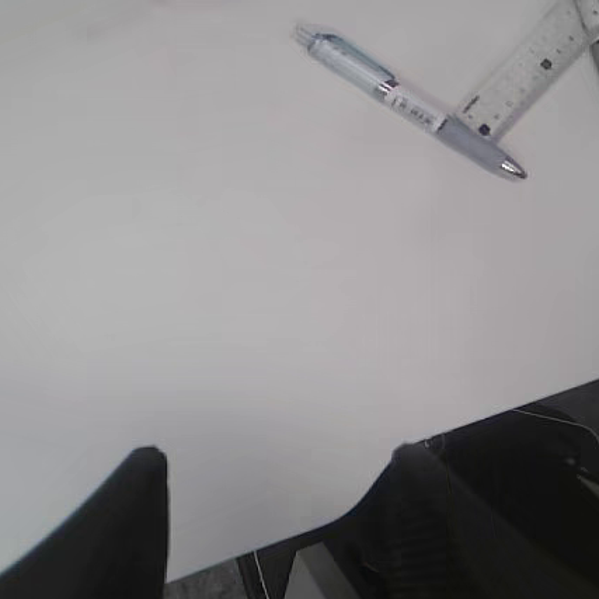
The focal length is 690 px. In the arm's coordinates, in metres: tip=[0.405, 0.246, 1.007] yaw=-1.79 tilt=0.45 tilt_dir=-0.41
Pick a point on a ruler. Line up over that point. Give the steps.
Ruler: pixel (573, 24)
Where the gripper would land: (232, 409)
Offset right in the picture ≈ 0.188 m
Offset up in the picture ≈ 0.214 m
Picture right, in the arm's axes = (cos(yaw), sin(yaw)) = (cos(-1.79), sin(-1.79)) = (-0.217, -0.976)
Picture up, in the arm's axes = (-sin(yaw), cos(yaw)) = (0.976, -0.217)
Move = offset right × picture right + offset up × picture up = 0.188 × (-0.217, -0.976) + 0.214 × (0.976, -0.217) = (0.168, -0.230) m
New position = tip + move = (0.405, 0.246) + (0.168, -0.230) = (0.573, 0.016) m
Distance to move = √(0.168² + (-0.230)²) = 0.285 m
Lined up before the move (within 0.02 m)? 0.285 ≥ 0.02, so no
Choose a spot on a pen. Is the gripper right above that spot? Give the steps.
Pen: pixel (324, 45)
Where the gripper would land: (232, 409)
Offset right in the picture ≈ 0.048 m
Offset up in the picture ≈ 0.195 m
Picture right, in the arm's axes = (cos(yaw), sin(yaw)) = (cos(-1.79), sin(-1.79)) = (-0.217, -0.976)
Picture up, in the arm's axes = (-sin(yaw), cos(yaw)) = (0.976, -0.217)
Move = offset right × picture right + offset up × picture up = 0.048 × (-0.217, -0.976) + 0.195 × (0.976, -0.217) = (0.180, -0.089) m
New position = tip + move = (0.405, 0.246) + (0.180, -0.089) = (0.585, 0.157) m
Distance to move = √(0.180² + (-0.089)²) = 0.201 m
Lined up (within 0.02 m)? 0.201 ≥ 0.02, so no
